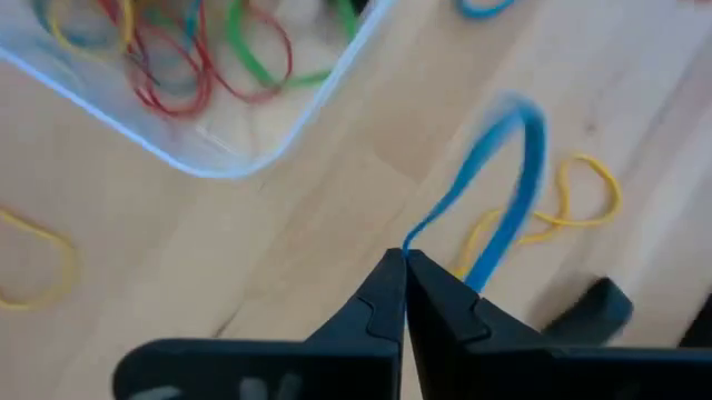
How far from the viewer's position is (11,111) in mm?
170

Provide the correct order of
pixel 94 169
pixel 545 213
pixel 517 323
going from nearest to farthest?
pixel 517 323
pixel 94 169
pixel 545 213

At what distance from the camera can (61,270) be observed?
174 mm

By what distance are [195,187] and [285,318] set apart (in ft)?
0.267

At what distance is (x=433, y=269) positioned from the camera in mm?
90

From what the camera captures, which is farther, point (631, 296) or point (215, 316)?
point (631, 296)

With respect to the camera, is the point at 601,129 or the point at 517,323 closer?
the point at 517,323

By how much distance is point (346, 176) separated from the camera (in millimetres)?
190

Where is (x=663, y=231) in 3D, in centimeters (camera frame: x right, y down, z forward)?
(18.2, 1.6, 21.3)

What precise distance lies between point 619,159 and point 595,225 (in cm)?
4.1

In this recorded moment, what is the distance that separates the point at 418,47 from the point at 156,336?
202 millimetres

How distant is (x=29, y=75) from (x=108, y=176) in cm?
5.9

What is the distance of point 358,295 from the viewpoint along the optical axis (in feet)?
0.246

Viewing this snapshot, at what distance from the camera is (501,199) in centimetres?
20.0

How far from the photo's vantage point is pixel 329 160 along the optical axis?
188 mm

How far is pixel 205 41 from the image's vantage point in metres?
0.179

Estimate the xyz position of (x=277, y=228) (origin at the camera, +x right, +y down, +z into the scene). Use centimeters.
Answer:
(-4.2, 1.2, 18.6)
